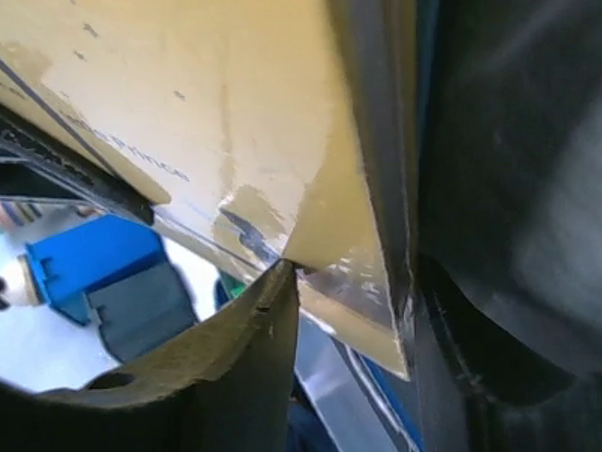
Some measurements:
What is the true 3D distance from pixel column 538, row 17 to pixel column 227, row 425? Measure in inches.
About 2.6 in, straight-line.

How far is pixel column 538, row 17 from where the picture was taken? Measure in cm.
I'd say 7.7 cm.

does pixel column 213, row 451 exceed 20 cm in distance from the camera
no

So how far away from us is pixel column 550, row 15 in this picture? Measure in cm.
7.4 cm, roughly.

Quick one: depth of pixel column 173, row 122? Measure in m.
I'd say 0.110 m.

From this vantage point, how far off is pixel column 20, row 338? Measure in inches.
I'd estimate 102.4 in.

